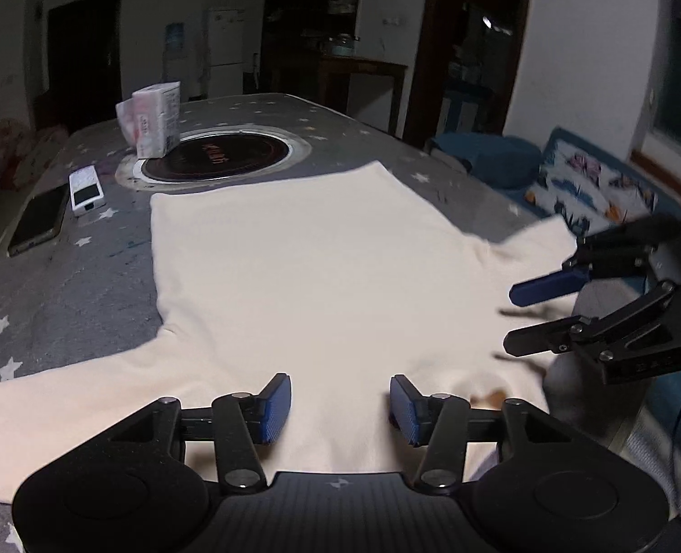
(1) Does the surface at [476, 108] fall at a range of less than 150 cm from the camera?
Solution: Nope.
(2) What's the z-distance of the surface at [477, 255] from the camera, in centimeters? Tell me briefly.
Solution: 28.7 cm from the camera.
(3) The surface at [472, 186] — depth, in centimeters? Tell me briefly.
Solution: 46.3 cm, roughly.
